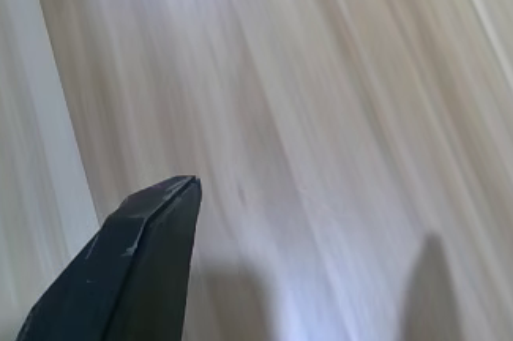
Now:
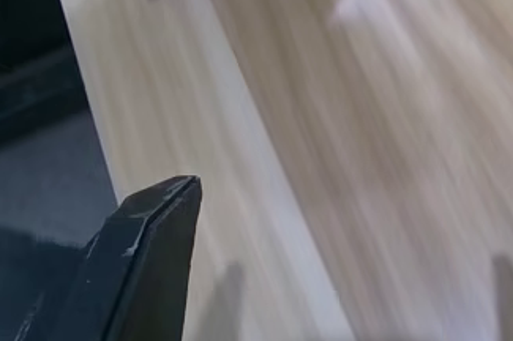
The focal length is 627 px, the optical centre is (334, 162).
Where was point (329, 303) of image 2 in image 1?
[50, 82]
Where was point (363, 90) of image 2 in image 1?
out of view
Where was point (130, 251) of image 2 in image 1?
on the gripper
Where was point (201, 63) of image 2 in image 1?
out of view
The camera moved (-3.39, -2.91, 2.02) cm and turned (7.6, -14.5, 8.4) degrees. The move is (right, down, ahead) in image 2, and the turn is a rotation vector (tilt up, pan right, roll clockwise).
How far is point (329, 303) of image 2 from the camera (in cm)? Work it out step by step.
Match in image 1: (50, 82)
Lens distortion: small
Without the rotation = (50, 82) rotated by (-7.6, 14.5, -8.4) degrees = (223, 196)
Disparity in y = 196 - 303 = -107 px
Pixels from centre = 196 - 162 = 34 px
Depth = (focal length * move down - pixels from centre * move ahead) / disparity = (627 * (-2.91) - 34 * 2.02) / (-107) = (-1824.57 - 68.68) / (-107) = -1893.25 / (-107) = 17.7 cm
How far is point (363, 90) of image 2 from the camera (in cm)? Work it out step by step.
Match in image 1: out of view, so can't triangulate
Estimated depth ≈ 20.4 cm
